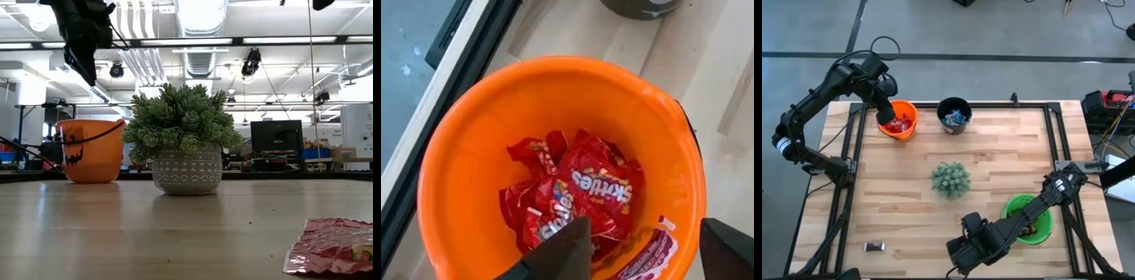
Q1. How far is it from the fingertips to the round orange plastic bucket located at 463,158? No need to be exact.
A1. The fingertips are 16cm from the round orange plastic bucket located at 463,158.

